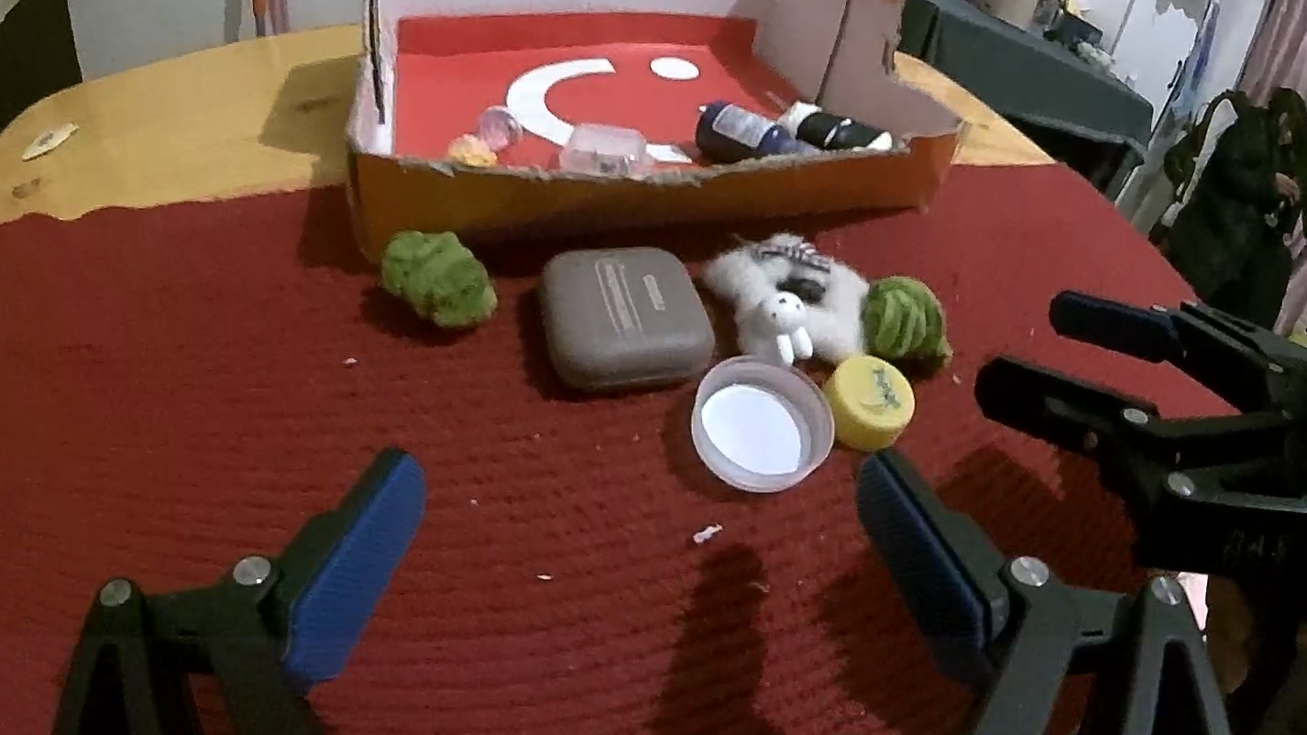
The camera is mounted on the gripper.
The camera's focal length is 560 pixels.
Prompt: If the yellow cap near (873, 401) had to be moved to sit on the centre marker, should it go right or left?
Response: left

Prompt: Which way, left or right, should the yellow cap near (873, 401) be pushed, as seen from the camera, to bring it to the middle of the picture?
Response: left

